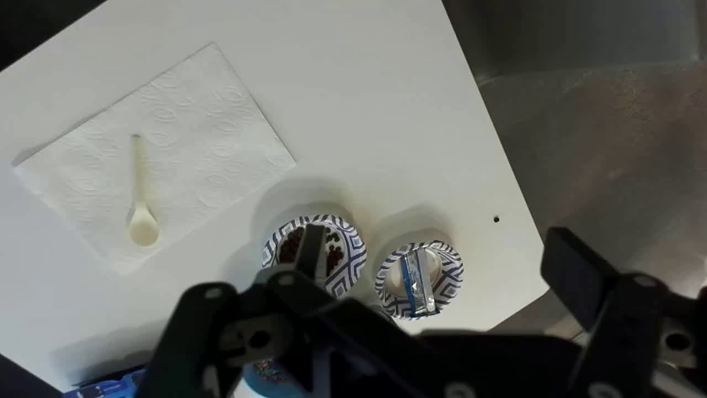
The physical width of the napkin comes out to 7.2 in.
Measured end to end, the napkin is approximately 11.1 in.
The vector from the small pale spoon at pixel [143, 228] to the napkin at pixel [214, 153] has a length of 5.4 in.
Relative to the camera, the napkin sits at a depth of 20.8 in.
